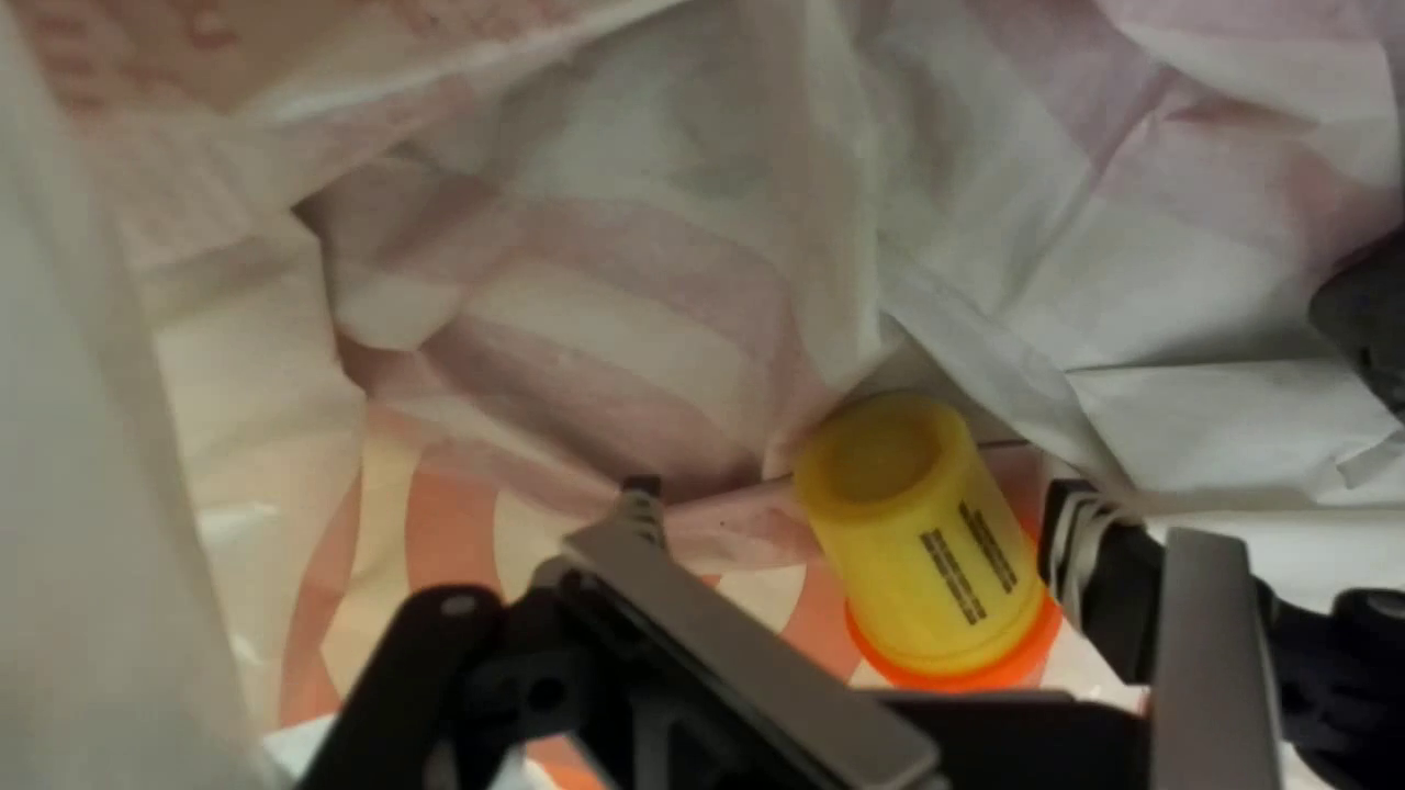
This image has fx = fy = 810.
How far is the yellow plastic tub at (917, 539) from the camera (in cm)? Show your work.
Actual size: about 3.9 cm
Edges: (839, 582), (1010, 509)
Apparent size = sqrt((1010 - 839)^2 + (582 - 509)^2) = 186 px
Depth = focal length * actual size / apparent size = 810 * 3.9 / 186 = 17.0 cm
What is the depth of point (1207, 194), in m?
0.138
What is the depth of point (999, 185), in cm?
13.7
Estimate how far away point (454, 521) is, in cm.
20.1
